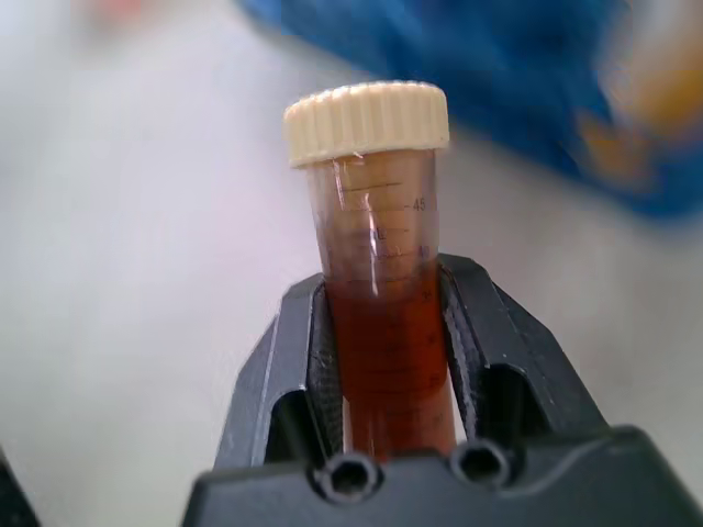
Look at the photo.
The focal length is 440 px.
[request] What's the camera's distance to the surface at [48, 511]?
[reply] roughly 0.19 m
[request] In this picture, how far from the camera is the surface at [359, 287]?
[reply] roughly 0.08 m
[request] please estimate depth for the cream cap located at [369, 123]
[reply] roughly 0.07 m
